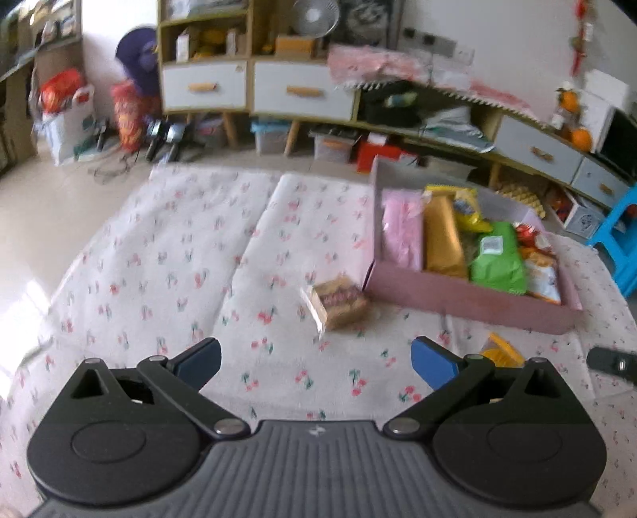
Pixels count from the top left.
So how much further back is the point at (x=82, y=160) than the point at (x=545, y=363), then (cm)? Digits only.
101.9
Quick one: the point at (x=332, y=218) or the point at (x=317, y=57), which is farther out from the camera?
point at (x=317, y=57)
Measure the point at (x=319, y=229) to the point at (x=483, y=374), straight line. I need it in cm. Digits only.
25.2
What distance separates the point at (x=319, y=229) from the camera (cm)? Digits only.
31.4
